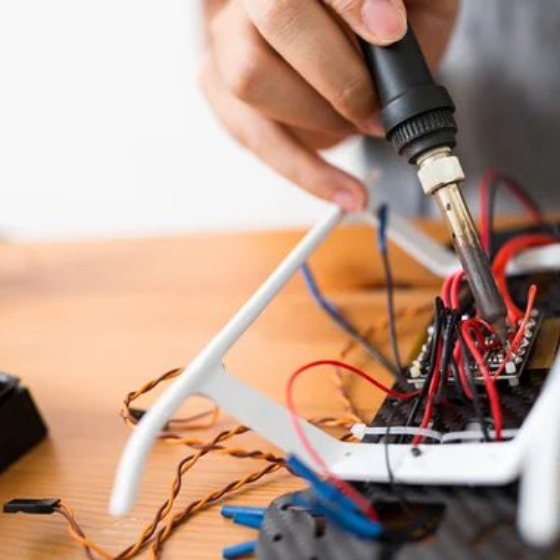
<question>How long is the electronic component on board at (491, 357) at its longest point (cm)? A rough figure will do. Reply in plain English.</question>
<answer>The true length of the electronic component on board at (491, 357), not its pixel size, is 5 centimeters.</answer>
<question>Quick check: width of the black soldering iron grip (cm)? A rough figure will do. Reply in plain English.</question>
<answer>The true width of the black soldering iron grip is 2 centimeters.</answer>
